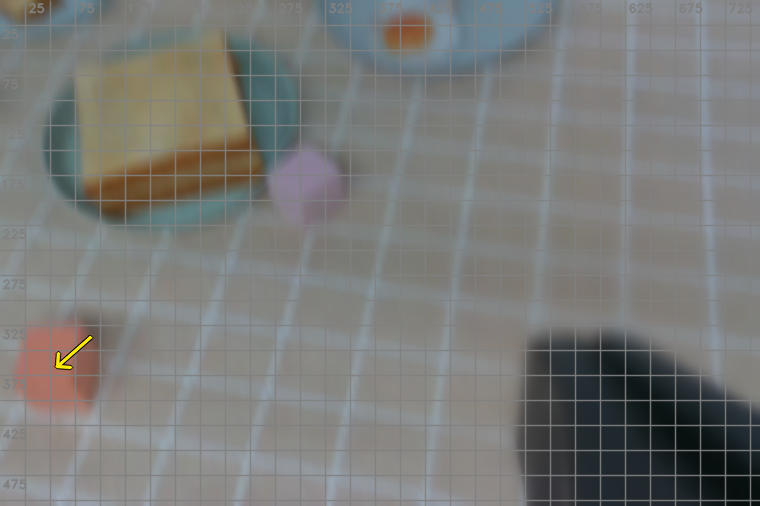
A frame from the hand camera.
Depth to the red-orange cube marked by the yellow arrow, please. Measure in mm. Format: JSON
{"estimate_mm": 456}

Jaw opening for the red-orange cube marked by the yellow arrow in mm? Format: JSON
{"estimate_mm": 49}

